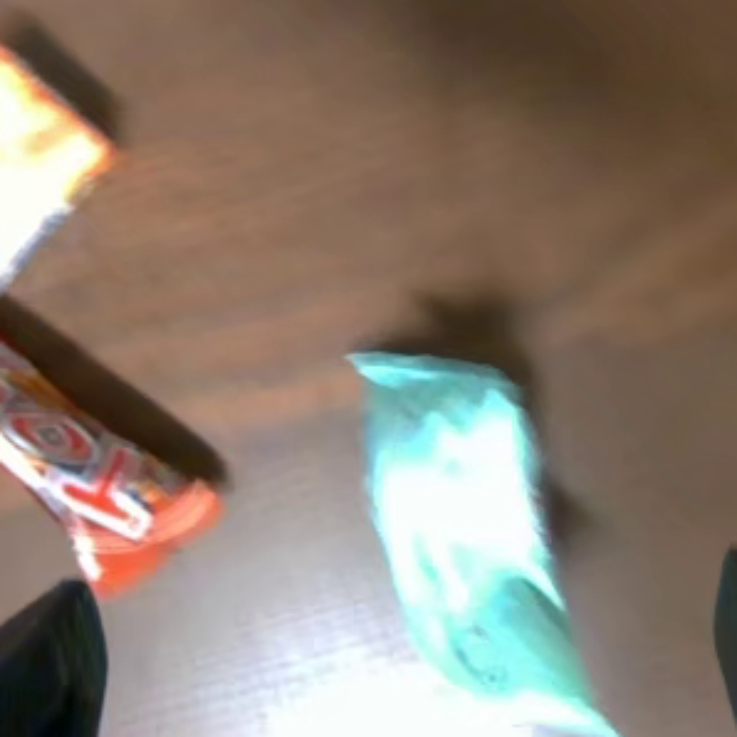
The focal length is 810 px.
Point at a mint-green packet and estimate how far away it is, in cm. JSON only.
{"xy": [451, 446], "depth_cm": 24.2}
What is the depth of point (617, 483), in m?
0.283
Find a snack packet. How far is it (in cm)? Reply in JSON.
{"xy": [127, 508], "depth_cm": 25.5}
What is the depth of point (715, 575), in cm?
28.2
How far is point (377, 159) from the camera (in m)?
0.287
